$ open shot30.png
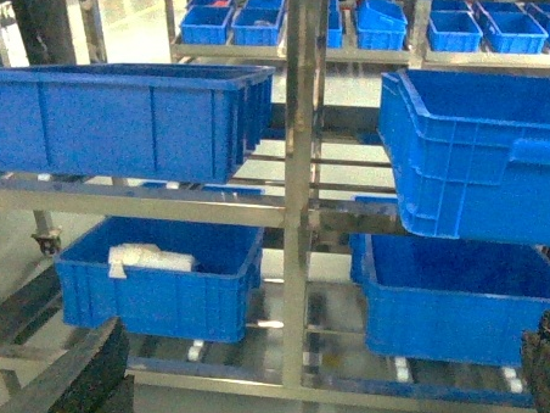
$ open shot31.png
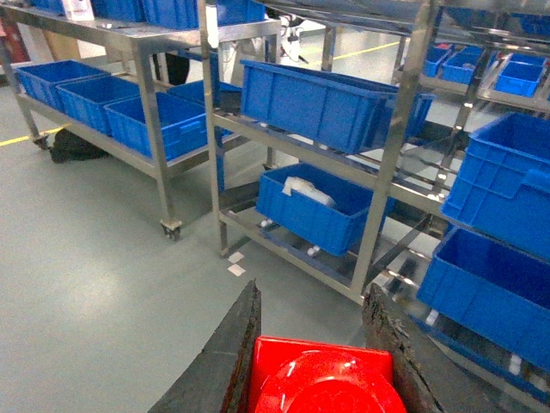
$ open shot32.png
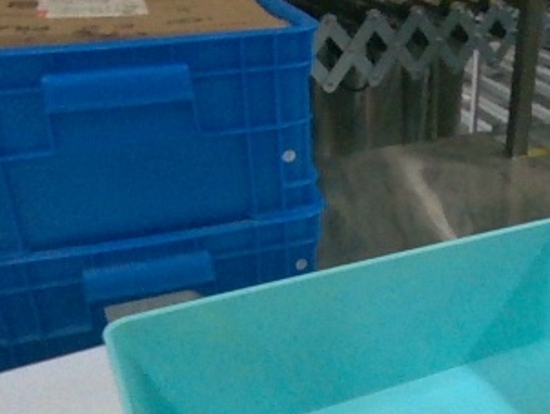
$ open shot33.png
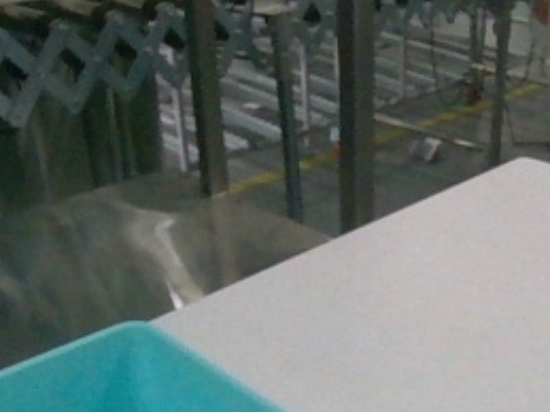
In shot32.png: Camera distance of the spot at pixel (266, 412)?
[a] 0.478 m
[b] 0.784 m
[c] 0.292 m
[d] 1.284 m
[a]
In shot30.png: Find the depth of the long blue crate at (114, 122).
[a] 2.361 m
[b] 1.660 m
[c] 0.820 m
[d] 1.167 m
[c]
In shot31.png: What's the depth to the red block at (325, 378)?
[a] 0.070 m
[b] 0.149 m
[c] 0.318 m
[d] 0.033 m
[a]
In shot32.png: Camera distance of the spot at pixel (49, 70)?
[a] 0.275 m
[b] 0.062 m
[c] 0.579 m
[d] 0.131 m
[c]
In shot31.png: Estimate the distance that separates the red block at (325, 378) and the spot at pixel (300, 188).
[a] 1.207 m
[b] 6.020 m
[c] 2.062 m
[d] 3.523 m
[a]
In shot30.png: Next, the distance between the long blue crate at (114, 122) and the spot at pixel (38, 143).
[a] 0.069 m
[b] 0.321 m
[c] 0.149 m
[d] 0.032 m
[c]
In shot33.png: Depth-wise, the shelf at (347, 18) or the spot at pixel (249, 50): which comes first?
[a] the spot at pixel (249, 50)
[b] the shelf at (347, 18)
[b]
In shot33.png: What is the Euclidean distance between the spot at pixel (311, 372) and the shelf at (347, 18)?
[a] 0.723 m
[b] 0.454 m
[a]
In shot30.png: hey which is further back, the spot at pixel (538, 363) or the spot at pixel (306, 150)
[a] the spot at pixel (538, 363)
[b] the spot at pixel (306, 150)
[b]
